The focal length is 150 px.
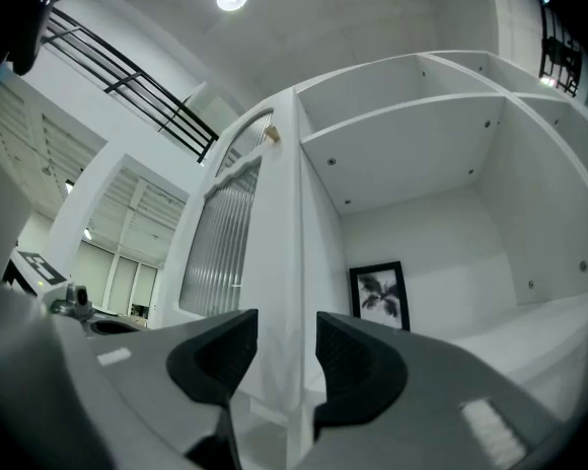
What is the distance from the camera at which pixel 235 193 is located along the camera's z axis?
0.803ft

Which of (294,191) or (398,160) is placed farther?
(398,160)

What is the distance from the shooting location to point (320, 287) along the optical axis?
0.551 ft

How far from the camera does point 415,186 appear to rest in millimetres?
289

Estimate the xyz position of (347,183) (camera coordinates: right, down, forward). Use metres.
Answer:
(0.110, -0.106, 0.300)

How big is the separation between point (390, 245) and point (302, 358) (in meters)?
0.30

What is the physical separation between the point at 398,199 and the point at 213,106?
399.8cm

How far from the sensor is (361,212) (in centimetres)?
37.9

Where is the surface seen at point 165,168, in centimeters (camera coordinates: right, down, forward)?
(-125.4, -66.4, 115.6)

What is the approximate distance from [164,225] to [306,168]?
3013 millimetres

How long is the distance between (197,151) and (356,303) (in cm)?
235.4

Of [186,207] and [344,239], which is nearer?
[344,239]

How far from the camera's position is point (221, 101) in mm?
2432

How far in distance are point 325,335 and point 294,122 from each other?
31.0cm

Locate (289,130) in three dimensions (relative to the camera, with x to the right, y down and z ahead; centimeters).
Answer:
(-0.6, -17.2, 22.2)

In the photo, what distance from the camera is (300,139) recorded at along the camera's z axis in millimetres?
237

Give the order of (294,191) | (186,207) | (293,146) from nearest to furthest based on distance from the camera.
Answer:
(294,191) < (293,146) < (186,207)

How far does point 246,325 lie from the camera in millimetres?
80

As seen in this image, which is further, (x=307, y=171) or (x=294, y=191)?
(x=307, y=171)

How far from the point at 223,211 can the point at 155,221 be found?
114.00 inches

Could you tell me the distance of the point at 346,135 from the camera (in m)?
0.21

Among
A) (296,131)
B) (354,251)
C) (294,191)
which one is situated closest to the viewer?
(294,191)

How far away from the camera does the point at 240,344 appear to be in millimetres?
71
